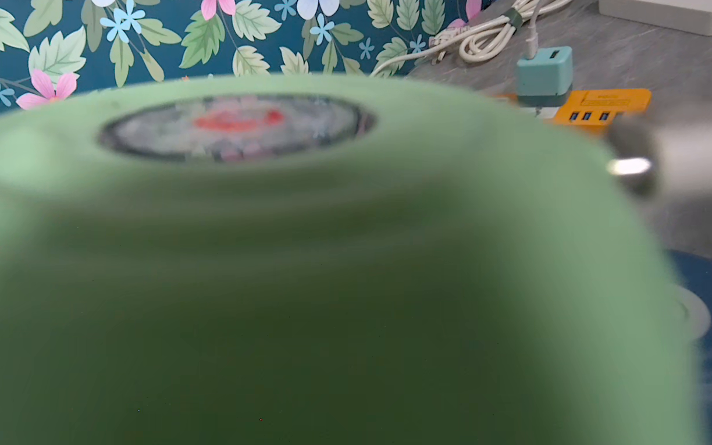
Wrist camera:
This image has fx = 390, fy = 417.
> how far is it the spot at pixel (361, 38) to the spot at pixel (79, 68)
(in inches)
~16.0 inches.
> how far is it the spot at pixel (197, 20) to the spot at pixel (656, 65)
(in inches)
~20.1 inches.
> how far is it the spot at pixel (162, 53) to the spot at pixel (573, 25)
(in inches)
~21.3 inches.
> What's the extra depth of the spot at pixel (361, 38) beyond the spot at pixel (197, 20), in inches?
~6.2 inches.
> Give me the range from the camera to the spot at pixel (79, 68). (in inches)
~15.8 inches.
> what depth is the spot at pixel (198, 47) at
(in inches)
~18.8 inches.
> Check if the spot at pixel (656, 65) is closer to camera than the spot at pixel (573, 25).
Yes.
